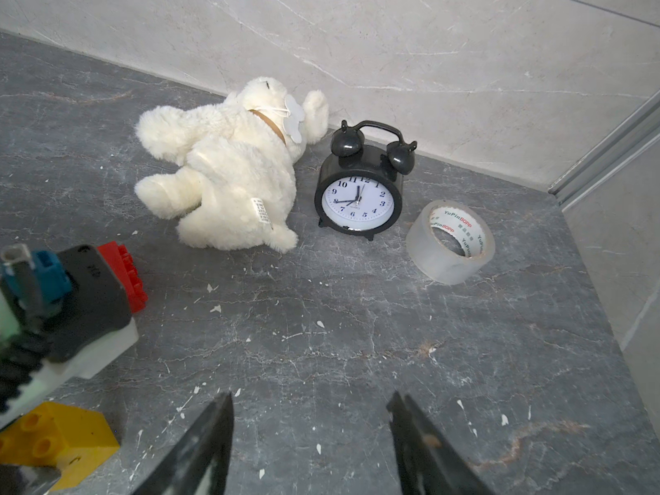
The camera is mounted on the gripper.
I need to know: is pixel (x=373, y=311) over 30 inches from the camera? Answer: No.
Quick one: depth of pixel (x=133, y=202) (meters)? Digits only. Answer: 0.325
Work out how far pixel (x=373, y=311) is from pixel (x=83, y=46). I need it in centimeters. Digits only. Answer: 64.9
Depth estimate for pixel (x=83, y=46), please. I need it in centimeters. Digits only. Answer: 47.1
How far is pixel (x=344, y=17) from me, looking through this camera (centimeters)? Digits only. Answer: 39.5
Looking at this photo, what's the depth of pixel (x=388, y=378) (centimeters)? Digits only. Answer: 28.7
